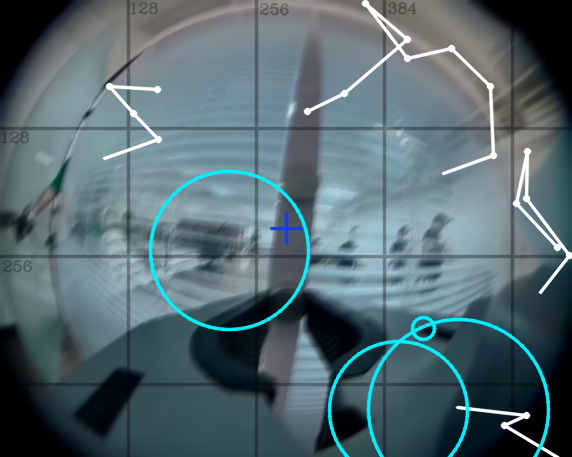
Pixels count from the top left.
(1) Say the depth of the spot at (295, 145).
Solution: 118 millimetres.
